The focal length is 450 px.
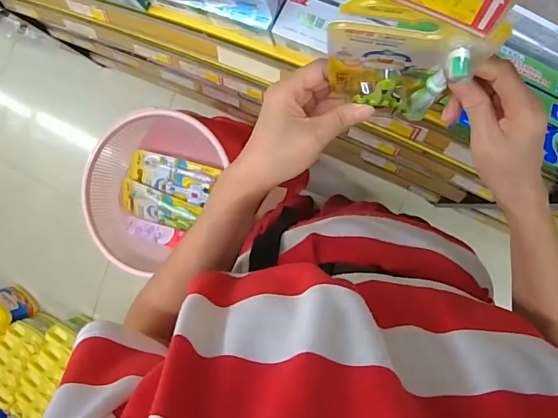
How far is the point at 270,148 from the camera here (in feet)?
1.157

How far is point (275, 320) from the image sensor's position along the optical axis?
10.21 inches

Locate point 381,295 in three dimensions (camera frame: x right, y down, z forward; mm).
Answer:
(71, 61, 306)

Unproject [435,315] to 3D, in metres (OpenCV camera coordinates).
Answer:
(0.105, 0.073, 0.286)

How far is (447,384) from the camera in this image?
225mm

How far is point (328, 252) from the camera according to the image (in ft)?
1.331

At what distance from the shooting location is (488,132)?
28.1cm

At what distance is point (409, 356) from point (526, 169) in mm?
151

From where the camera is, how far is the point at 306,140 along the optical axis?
0.346 metres

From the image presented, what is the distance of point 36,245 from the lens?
72.91 inches

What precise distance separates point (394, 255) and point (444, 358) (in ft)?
0.526

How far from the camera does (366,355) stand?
22.7cm

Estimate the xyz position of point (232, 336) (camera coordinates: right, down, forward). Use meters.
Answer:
(-0.027, 0.074, 0.252)

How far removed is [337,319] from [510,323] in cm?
13.7

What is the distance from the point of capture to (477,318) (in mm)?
286
